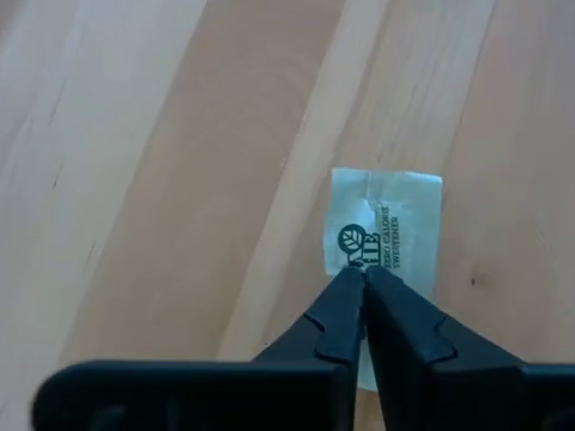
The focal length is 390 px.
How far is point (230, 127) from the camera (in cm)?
11.8
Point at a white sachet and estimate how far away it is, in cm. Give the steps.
Pixel: (381, 225)
Edge pixels: (324, 226), (438, 236)
Span in pixels = sqrt((438 - 324)^2 + (236 - 226)^2) = 114 px
Physical span ≈ 3.1 cm
Depth = focal length * physical span / span in pixels = 390 * 3.1 / 114 = 10.6 cm
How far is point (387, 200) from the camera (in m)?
0.11
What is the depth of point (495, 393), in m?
0.04
